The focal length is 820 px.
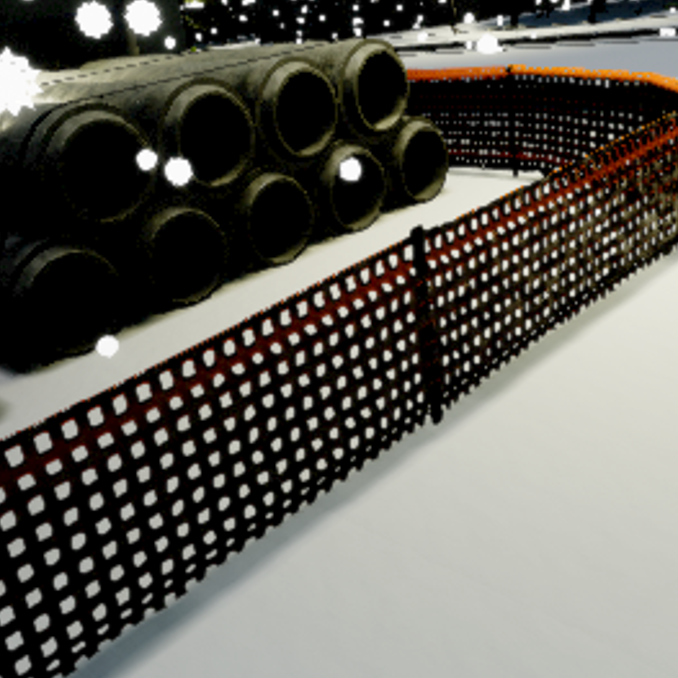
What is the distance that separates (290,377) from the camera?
366 centimetres

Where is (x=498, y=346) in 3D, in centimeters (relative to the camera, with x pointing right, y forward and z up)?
(102, 529, -5)

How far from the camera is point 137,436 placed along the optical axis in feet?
10.3

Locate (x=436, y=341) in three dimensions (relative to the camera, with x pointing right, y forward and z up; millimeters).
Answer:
(516, 4381, -13)

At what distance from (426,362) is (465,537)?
1042 mm

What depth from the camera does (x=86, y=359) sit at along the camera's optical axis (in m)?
6.50

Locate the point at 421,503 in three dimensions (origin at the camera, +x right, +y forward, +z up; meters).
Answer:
(0.38, 3.90, -0.77)

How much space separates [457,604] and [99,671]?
55.7 inches

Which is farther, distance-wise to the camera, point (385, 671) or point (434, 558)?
point (434, 558)

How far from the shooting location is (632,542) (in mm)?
3466

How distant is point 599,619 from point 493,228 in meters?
2.26

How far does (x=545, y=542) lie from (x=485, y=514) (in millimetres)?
323

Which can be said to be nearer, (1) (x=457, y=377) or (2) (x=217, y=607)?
(2) (x=217, y=607)

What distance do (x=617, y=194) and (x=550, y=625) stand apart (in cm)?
333

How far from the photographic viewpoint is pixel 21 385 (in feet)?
20.4

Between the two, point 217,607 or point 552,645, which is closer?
point 552,645

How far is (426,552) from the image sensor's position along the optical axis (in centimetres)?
357

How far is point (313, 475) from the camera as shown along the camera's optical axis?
3904 millimetres

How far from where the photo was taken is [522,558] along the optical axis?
345 centimetres

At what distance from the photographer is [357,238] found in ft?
27.6

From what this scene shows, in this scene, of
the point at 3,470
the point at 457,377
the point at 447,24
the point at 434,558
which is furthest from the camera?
the point at 447,24

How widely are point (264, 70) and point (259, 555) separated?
515 cm

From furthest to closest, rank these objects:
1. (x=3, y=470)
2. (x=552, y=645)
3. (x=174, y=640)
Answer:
1. (x=174, y=640)
2. (x=552, y=645)
3. (x=3, y=470)
